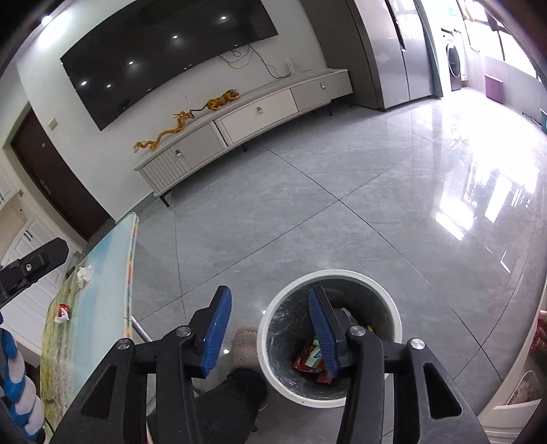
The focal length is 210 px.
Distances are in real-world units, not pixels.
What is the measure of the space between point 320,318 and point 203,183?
152.5 cm

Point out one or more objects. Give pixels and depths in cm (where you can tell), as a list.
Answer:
- white round trash bin (386, 301): 31.0 cm
- crumpled white tissue (84, 273)
- dark trouser leg (232, 400): 27.9 cm
- red-and-white wrapper (62, 313)
- picture-printed table (99, 307): 26.3 cm

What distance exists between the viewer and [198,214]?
120.3 centimetres

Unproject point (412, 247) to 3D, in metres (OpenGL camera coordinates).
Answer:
(0.494, -0.033, -0.613)

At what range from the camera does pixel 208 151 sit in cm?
134.7

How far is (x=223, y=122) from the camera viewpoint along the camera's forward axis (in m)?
1.264

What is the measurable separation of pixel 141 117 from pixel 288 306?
1661 millimetres

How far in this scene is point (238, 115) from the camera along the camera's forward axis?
1.272 metres

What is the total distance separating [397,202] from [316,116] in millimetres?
1273

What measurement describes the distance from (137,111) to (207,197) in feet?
3.057

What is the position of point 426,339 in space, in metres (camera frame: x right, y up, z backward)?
(0.440, -0.286, -0.419)

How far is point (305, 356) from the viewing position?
42.2 centimetres

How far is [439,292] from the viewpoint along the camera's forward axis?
481 millimetres

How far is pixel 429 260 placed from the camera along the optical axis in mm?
556

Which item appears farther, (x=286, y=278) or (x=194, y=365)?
(x=286, y=278)

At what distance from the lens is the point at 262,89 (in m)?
1.300

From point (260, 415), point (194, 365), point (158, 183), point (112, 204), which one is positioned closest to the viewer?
point (194, 365)

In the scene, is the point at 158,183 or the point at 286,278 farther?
the point at 158,183
